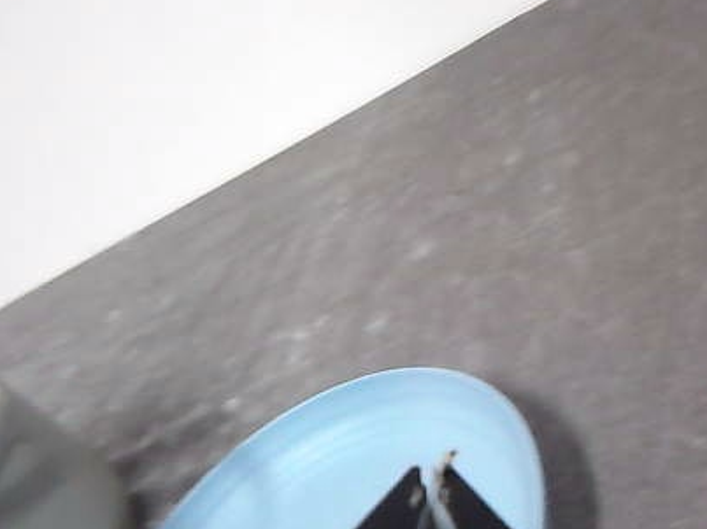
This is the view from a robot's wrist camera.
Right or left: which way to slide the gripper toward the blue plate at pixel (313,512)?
Left.
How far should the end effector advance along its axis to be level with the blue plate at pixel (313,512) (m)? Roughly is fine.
0.18 m.
